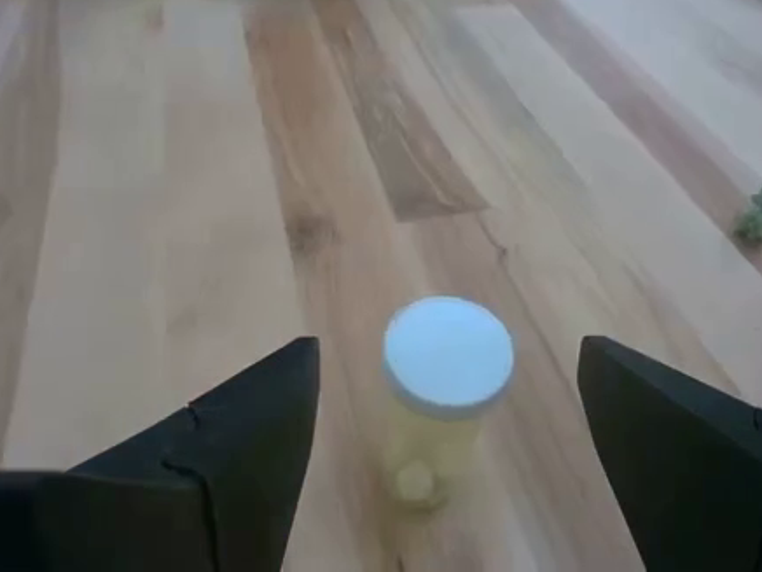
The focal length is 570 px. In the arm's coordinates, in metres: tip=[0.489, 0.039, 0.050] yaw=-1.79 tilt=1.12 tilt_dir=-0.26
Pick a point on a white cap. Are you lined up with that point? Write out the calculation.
White cap: pixel (448, 341)
Spot straight below the gripper: (449, 363)
Gap right in the picture ≈ 0.001 m
Gap up in the picture ≈ 0.005 m
Picture right, in the arm's axes = (cos(yaw), sin(yaw)) = (cos(-1.79), sin(-1.79)) = (-0.217, -0.976)
Picture up, in the arm's axes = (-sin(yaw), cos(yaw)) = (0.976, -0.217)
Move = gap right × picture right + gap up × picture up = 0.001 × (-0.217, -0.976) + 0.005 × (0.976, -0.217) = (0.005, -0.002) m
Goal = tip + move = (0.489, 0.039) + (0.005, -0.002) = (0.494, 0.037) m
Length of the move = √(0.005² + (-0.002)²) = 0.005 m
Lined up (within 0.02 m)? 0.005 < 0.02, so yes
